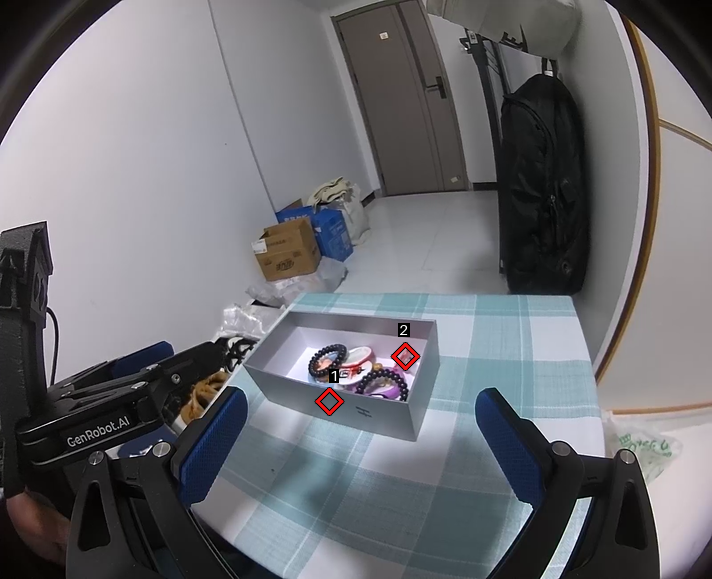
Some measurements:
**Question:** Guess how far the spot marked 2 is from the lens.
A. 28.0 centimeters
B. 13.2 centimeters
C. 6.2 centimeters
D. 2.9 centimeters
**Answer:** A.

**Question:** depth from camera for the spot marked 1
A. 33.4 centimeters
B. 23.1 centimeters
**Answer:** B.

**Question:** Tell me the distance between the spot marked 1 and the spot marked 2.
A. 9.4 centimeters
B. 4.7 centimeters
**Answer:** A.

